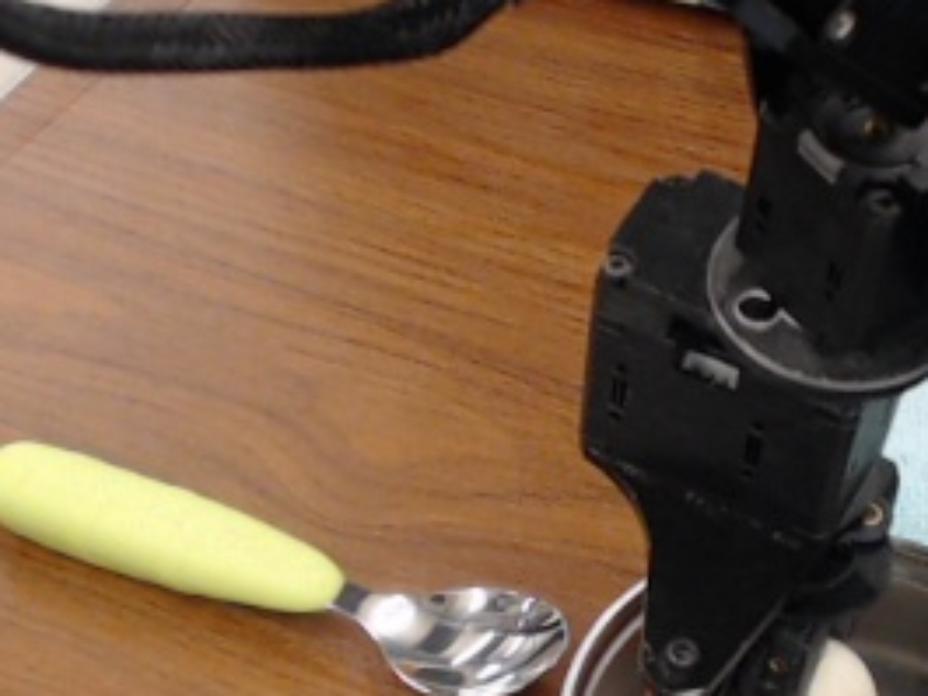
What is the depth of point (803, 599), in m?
0.366
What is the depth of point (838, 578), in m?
0.403
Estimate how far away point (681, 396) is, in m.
0.340
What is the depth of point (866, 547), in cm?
39.3
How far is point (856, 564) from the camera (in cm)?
39.8
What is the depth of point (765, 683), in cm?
36.6
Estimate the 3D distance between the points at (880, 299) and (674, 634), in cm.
6.7
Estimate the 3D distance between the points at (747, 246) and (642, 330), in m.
0.023
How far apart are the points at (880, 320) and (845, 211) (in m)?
0.021
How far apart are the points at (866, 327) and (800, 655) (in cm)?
7.1
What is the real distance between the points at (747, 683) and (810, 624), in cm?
1.7
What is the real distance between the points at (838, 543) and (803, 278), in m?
0.093
